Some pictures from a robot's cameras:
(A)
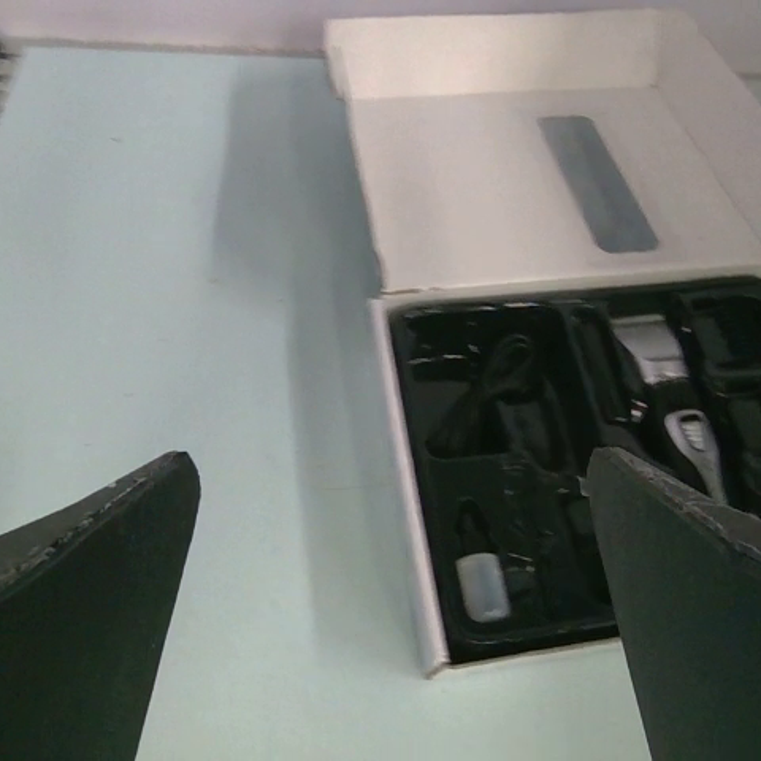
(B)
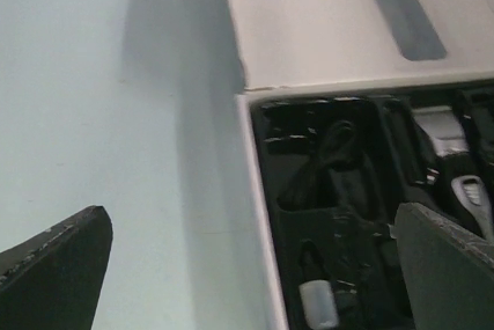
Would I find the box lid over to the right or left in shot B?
right
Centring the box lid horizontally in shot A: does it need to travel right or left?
left
